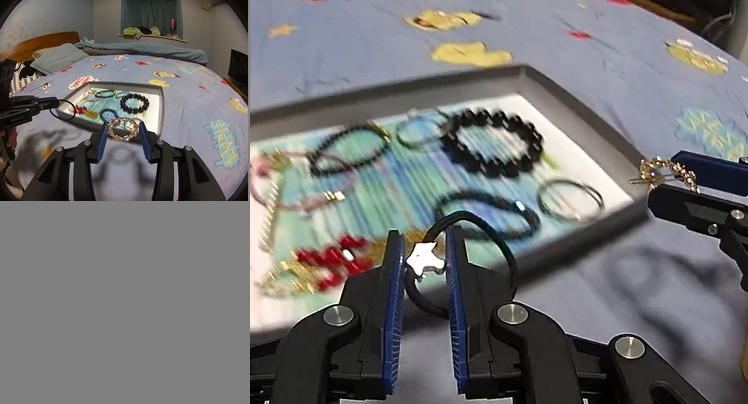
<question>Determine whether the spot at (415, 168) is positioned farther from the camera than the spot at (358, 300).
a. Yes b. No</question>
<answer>a</answer>
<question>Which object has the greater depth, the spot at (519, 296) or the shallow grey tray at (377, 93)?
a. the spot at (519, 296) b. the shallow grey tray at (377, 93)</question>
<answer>b</answer>
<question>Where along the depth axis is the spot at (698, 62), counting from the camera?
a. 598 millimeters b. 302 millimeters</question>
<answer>a</answer>
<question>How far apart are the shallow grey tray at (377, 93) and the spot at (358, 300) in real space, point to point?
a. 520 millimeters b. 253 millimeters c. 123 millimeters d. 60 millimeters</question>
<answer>b</answer>
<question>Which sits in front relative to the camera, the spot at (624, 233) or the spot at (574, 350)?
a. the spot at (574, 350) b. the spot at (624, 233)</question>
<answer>a</answer>
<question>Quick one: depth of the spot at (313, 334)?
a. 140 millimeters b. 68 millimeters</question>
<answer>b</answer>
